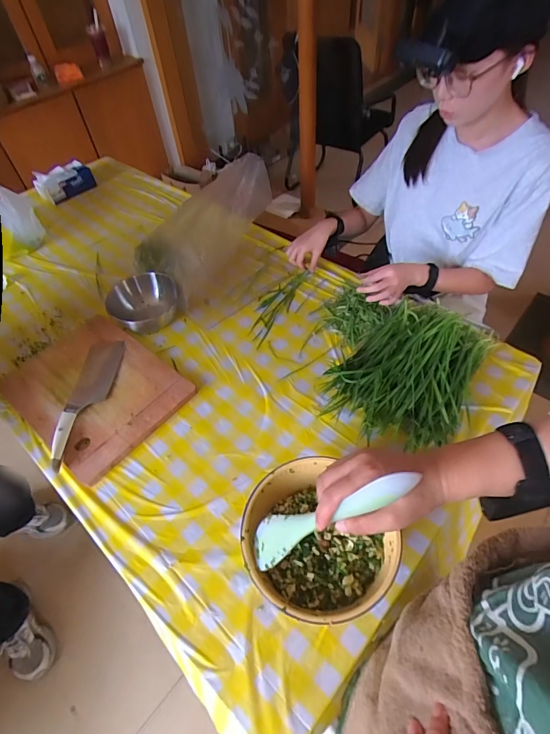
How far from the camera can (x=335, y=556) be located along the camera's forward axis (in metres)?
0.531

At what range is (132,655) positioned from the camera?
3.914ft

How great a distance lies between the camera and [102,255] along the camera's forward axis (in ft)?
3.758

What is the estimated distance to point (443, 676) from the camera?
1.067 ft

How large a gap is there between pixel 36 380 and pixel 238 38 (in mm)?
1881

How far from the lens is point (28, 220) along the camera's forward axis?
3.709ft

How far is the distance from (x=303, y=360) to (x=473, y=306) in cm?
51.0

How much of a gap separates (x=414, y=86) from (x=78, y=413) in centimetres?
228.7

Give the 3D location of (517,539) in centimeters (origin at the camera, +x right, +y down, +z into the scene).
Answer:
(22.1, 15.8, 36.2)

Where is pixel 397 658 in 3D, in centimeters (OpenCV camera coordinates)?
(11.6, 27.5, 37.5)

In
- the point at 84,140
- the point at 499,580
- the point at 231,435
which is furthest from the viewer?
the point at 84,140

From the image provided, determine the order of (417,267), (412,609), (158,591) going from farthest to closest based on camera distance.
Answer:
(417,267) → (158,591) → (412,609)

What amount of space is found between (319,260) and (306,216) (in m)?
1.334

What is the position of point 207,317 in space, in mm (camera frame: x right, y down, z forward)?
(-157, -115, 923)

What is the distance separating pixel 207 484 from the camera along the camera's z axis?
680 millimetres

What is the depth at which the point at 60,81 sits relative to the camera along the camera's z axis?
191.2 cm

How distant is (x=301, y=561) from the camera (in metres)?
0.528

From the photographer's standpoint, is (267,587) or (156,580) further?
(156,580)

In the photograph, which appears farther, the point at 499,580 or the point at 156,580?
the point at 156,580

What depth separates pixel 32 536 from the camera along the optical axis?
4.281 feet

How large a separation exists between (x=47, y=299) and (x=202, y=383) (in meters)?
0.526

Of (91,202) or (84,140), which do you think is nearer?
(91,202)

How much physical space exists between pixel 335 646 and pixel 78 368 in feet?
2.275
